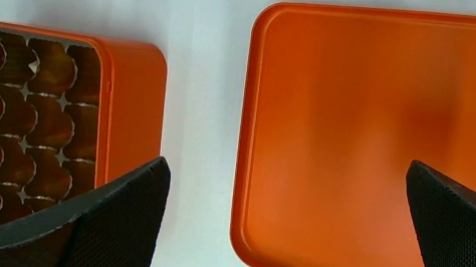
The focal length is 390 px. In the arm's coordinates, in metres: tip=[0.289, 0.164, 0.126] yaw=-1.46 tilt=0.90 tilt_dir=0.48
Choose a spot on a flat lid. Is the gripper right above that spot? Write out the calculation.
Flat lid: at (403, 154)
Spot straight below the gripper: (361, 142)
Gap right in the image ≈ 0.026 m
Gap up in the image ≈ -0.006 m
Image right, in the arm's axes = (cos(yaw), sin(yaw)) = (cos(-1.46), sin(-1.46)) = (0.111, -0.994)
Image up, in the arm's axes = (-sin(yaw), cos(yaw)) = (0.994, 0.111)
Move = gap right × image right + gap up × image up = 0.026 × (0.111, -0.994) + (-0.006) × (0.994, 0.111) = (-0.003, -0.027) m
Goal = tip + move = (0.289, 0.164) + (-0.003, -0.027) = (0.286, 0.137) m
Length of the move = √((-0.003)² + (-0.027)²) = 0.027 m
Lined up (within 0.02 m)? 0.027 ≥ 0.02, so no
